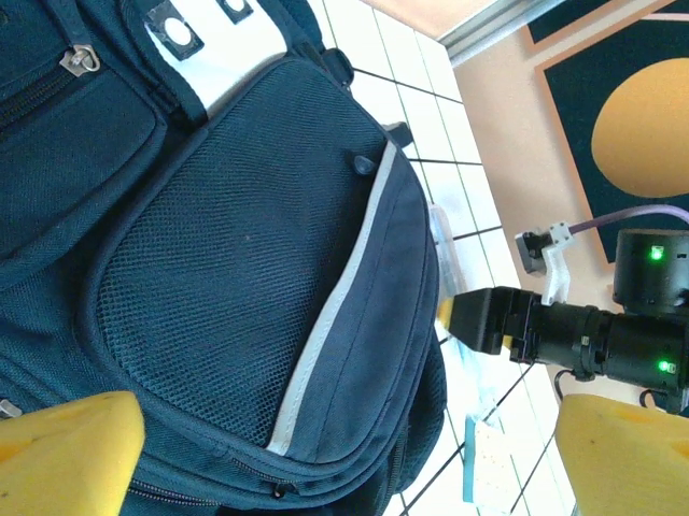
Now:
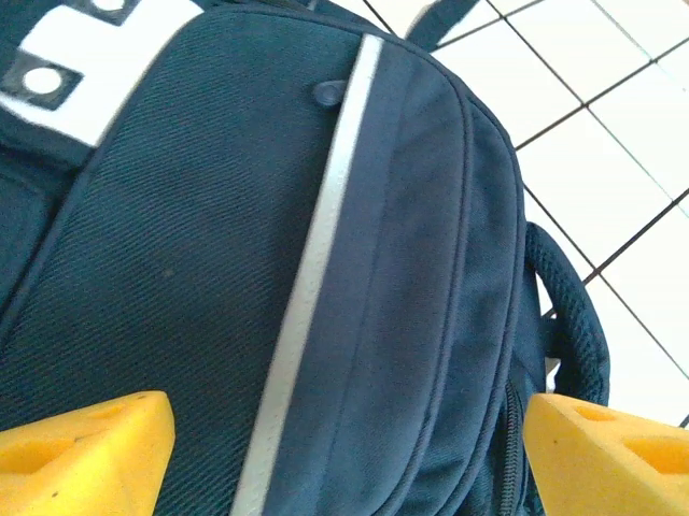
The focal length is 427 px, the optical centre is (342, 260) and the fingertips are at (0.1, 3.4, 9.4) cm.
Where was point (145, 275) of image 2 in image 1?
[230, 228]
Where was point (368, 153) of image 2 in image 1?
[379, 218]
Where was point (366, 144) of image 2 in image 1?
[380, 212]
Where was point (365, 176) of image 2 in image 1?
[376, 233]
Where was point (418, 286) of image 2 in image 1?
[394, 314]
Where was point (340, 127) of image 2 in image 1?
[372, 194]
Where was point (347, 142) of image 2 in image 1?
[373, 206]
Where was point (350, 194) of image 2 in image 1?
[369, 241]
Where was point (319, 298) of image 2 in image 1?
[344, 300]
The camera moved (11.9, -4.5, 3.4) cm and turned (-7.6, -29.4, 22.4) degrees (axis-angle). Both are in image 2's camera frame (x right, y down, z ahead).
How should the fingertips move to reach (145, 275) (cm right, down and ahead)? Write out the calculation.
Match in image 1: (230, 228)
Lens distortion: small
With the camera's turn undone = (230, 228) rotated by (7.6, 29.4, -22.4) degrees = (433, 173)
Disparity in x = 433 − 145 = 288 px
Pixels from centre = 433 − 342 = 91 px
Depth = (focal length × move right − pixels from centre × move ahead) ÷ disparity = (427 × 11.9 − 91 × 3.4) ÷ 288 = (5081.3 − 309.4) ÷ 288 = 4771.9 ÷ 288 = 16.6 cm
Right of the camera = (x − centre x) × depth ÷ focal length = (145 − 342) × 16.6 ÷ 427 = -7.7 cm
Down from the camera = (y − centre y) × depth ÷ focal length = (275 − 260) × 16.6 ÷ 427 = 0.6 cm
From the fingertips = (right, down, depth) − fingertips = (-7.7, 0.6, 16.6) − (0.1, 3.4, 9.4) = (-7.8, -2.8, 7.2) cm
Between the fingers? no
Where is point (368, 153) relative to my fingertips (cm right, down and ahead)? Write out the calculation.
Match in image 1: (379, 218)
Lens distortion: small
With the camera's turn undone = (379, 218) rotated by (7.6, 29.4, -22.4) degrees = (594, 83)
Disparity in x = 594 − 368 = 226 px
Pixels from centre = 594 − 342 = 252 px
Depth = (focal length × move right − pixels from centre × move ahead) ÷ disparity = (427 × 11.9 − 252 × 3.4) ÷ 226 = (5081.3 − 856.8) ÷ 226 = 4224.5 ÷ 226 = 18.7 cm
Right of the camera = (x − centre x) × depth ÷ focal length = (368 − 342) × 18.7 ÷ 427 = 1.1 cm
Down from the camera = (y − centre y) × depth ÷ focal length = (153 − 260) × 18.7 ÷ 427 = -4.7 cm
From the fingertips = (right, down, depth) − fingertips = (1.1, -4.7, 18.7) − (0.1, 3.4, 9.4) = (1.0, -8.1, 9.3) cm
Between the fingers? no
